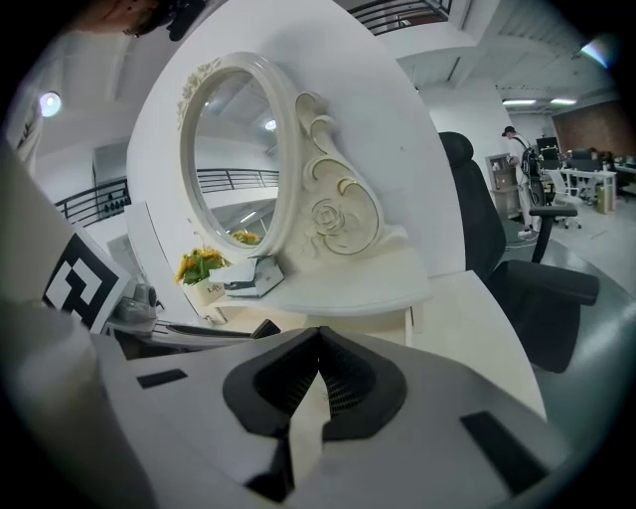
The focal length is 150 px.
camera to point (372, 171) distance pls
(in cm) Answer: 24.3 centimeters
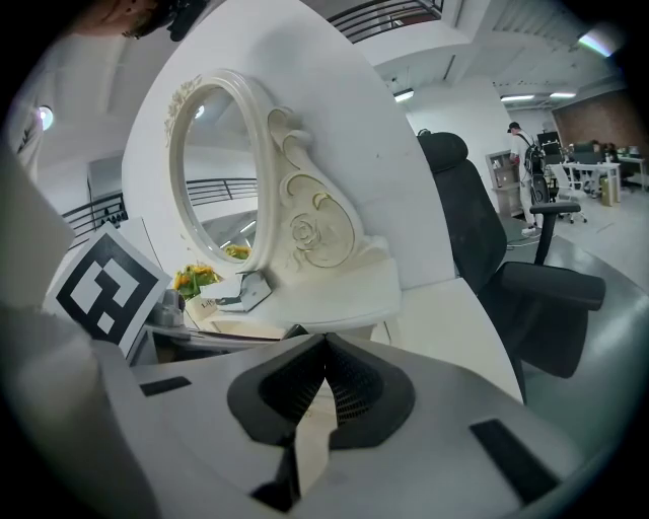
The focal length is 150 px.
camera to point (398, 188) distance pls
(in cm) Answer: 23.1 centimeters
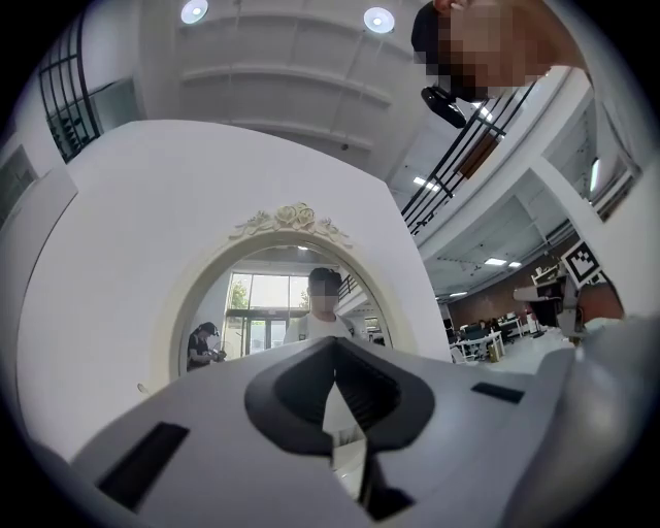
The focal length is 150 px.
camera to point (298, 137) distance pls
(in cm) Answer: 335.1 centimeters
